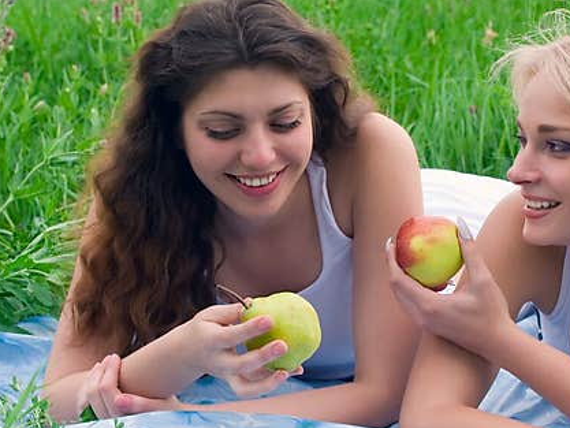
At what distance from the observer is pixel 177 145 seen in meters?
3.32

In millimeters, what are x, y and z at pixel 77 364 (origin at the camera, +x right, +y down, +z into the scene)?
(-481, 349, 3317)

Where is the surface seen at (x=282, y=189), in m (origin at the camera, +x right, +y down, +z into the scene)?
(-0.01, -0.05, 3.10)

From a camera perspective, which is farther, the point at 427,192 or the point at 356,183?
the point at 427,192

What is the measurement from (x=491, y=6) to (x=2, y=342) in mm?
2731

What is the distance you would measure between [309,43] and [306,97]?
0.12 meters

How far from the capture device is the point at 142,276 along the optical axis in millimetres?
3375

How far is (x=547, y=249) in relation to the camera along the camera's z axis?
319 centimetres

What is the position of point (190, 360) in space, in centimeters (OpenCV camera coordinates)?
(-19, 30, 290)

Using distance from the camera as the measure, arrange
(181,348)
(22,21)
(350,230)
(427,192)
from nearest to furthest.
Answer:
(181,348)
(350,230)
(427,192)
(22,21)

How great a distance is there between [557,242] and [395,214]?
449 millimetres

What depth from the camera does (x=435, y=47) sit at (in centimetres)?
527

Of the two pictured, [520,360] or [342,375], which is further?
[342,375]

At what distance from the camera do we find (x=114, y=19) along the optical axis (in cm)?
508

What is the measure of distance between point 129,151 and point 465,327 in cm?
91

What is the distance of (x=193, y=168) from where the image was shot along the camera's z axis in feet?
10.9

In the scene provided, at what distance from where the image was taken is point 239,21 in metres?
3.09

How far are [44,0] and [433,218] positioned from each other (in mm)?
3239

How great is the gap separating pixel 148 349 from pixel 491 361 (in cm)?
73

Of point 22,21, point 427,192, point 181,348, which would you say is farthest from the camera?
point 22,21

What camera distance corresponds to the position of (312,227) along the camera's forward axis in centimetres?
345

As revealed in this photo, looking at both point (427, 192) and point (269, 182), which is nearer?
point (269, 182)

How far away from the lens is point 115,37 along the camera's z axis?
507cm
